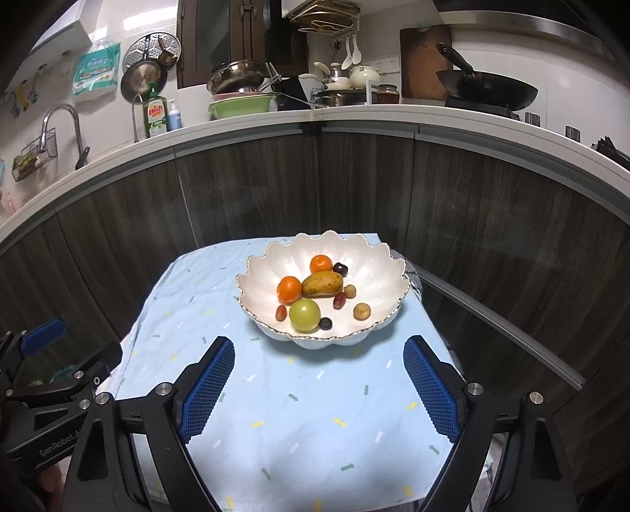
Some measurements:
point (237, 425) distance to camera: 9.6 in
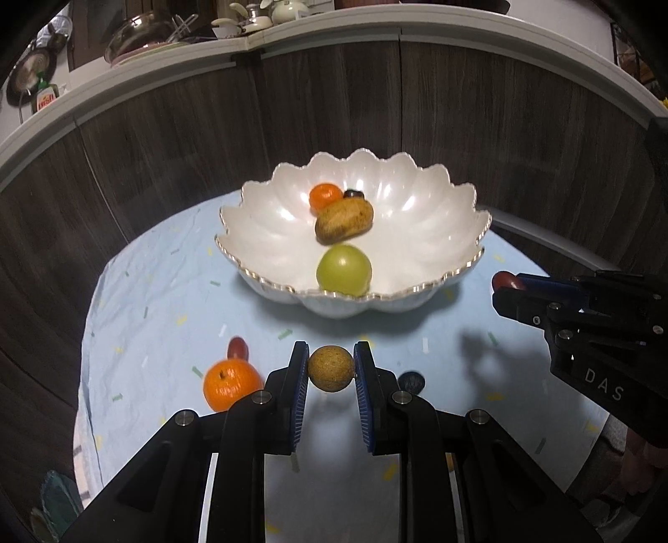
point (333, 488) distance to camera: 5.1 in
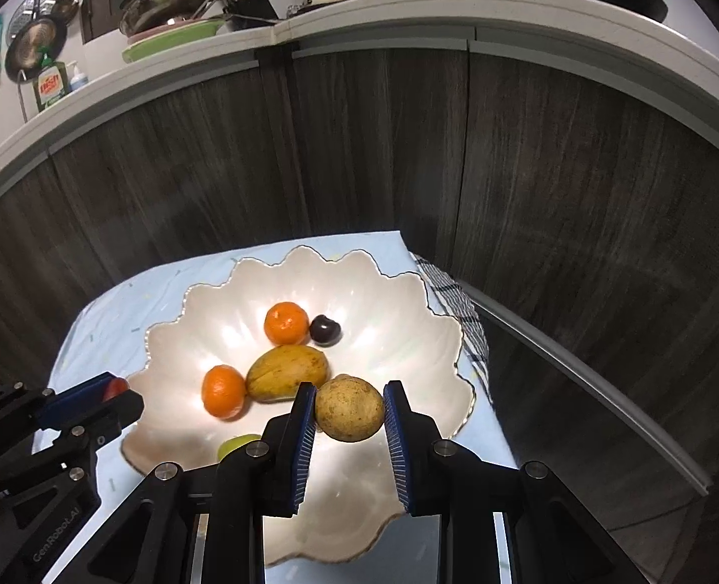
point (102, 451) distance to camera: 8.2 in
